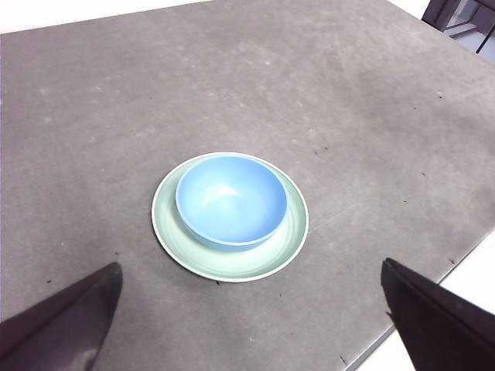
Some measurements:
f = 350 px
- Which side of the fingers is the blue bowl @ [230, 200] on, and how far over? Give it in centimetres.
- The lateral move that lines the hand up with the blue bowl @ [230, 200] is 3.2 cm left.
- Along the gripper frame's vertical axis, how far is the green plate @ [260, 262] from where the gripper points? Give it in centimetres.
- For the arm to point straight at the green plate @ [260, 262], its up/down shift in the tool frame is 16.5 cm down.
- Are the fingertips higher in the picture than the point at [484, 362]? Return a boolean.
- True.
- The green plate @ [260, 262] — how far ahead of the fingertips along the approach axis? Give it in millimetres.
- Projected onto the approach axis, the distance from the fingertips to the green plate @ [260, 262] comes to 260 mm.
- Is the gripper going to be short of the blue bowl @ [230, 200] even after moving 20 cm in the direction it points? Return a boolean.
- True
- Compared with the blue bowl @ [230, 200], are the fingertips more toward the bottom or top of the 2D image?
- The fingertips are nearer the bottom of the 2D image than the blue bowl @ [230, 200].
